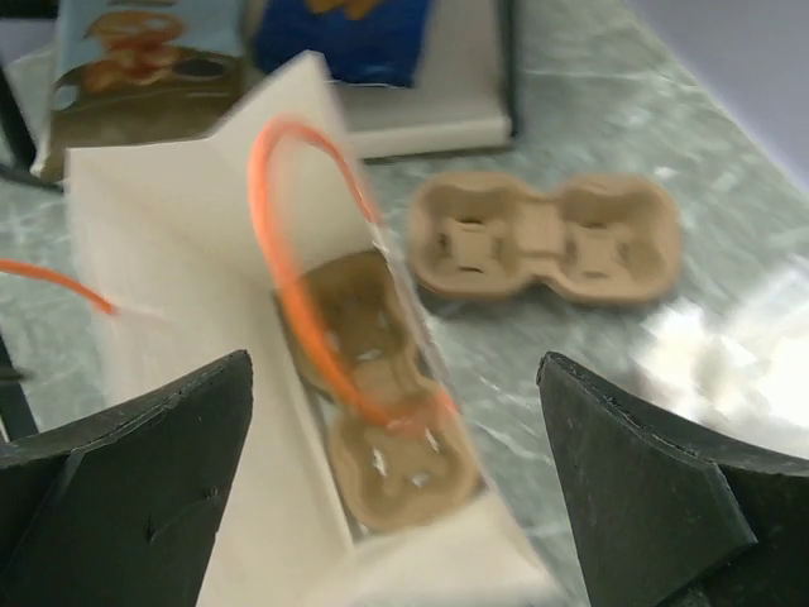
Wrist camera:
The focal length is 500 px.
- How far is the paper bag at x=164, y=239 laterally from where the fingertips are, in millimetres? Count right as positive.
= -122
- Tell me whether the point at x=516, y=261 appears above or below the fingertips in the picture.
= above
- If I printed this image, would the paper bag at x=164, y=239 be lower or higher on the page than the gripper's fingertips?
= higher
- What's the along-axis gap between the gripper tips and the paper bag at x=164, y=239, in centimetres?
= 10.3
